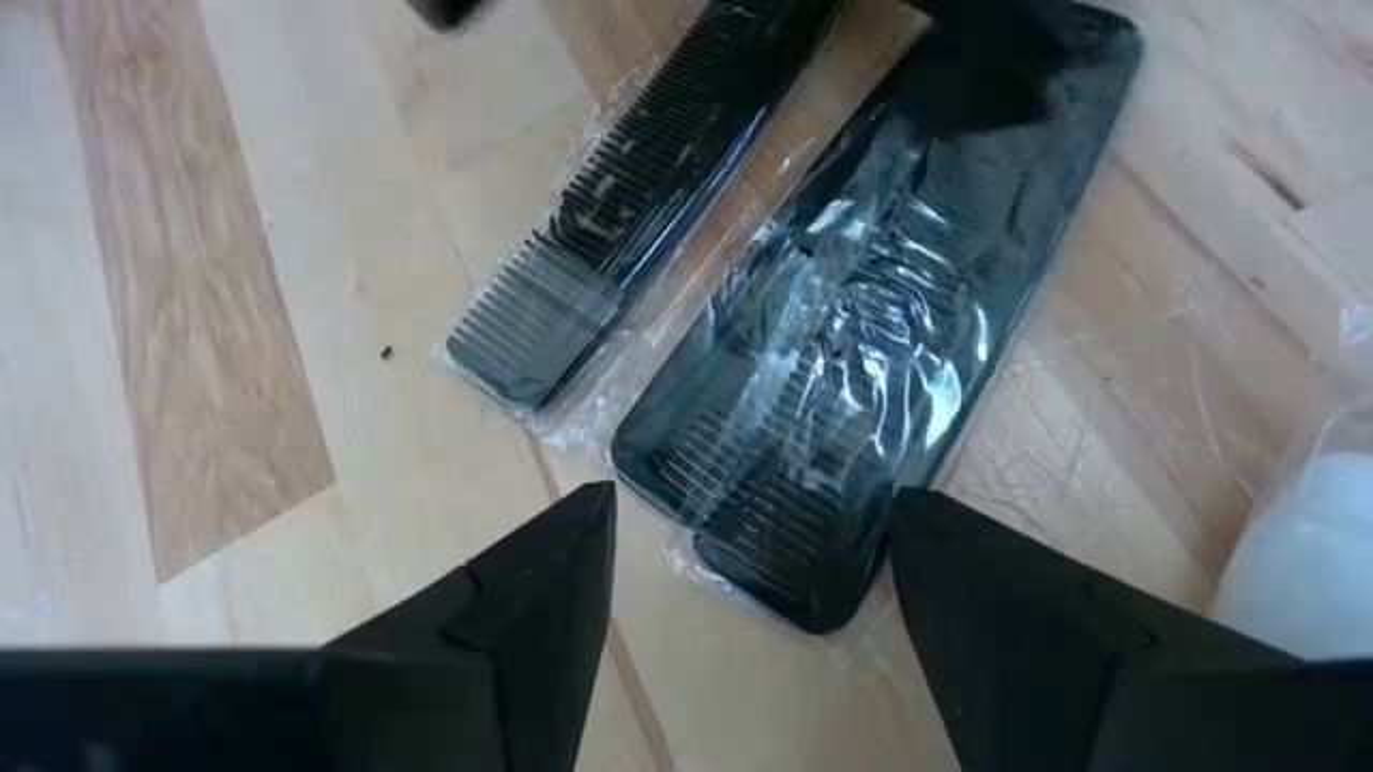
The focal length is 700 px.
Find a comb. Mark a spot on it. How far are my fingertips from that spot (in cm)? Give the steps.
Where the fingertips would meet: at (756, 508), depth ≈ 10.9 cm
Comb: at (803, 406), depth ≈ 12.2 cm
Ahead = object depth − fingertip depth = 12.2 − 10.9 = 1.3 cm
Right of the fingertips ≈ 0.9 cm
Down from the fingertips ≈ -1.6 cm
Distance = √(ahead² + right² + down²) = √(1.3² + 0.9² + (-1.6)²) = 2.2 cm
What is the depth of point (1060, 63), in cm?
13.0
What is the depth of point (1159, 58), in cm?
12.9
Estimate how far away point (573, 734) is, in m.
0.085
